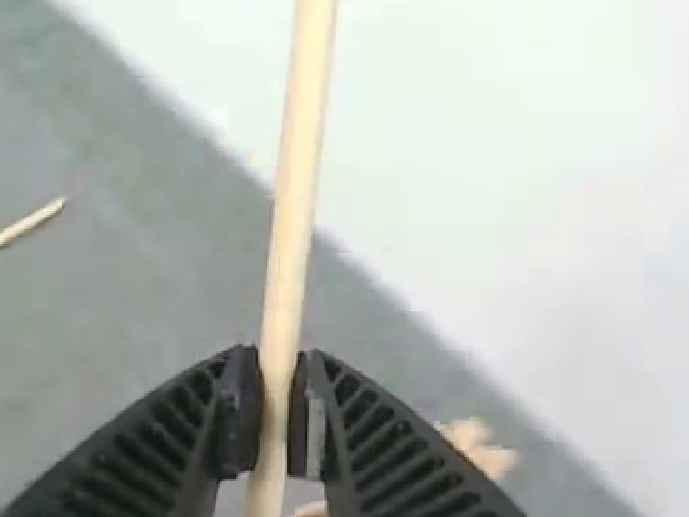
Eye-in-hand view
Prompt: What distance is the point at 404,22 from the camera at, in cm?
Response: 43.1

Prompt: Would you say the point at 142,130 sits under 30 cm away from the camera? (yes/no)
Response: no

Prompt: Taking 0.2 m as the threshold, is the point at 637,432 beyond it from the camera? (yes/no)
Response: yes

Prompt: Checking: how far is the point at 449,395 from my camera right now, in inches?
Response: 20.3

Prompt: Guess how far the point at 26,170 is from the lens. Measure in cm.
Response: 46.7

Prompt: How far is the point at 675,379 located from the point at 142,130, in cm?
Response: 35.6

